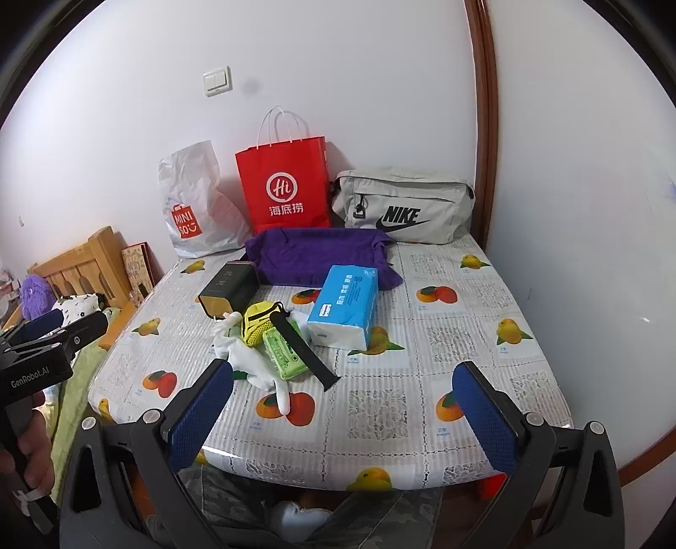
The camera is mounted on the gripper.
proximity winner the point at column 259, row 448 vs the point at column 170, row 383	the point at column 259, row 448
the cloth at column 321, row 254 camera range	644 mm
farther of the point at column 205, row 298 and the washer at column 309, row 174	washer not visible
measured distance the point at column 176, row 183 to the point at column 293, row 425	631 mm
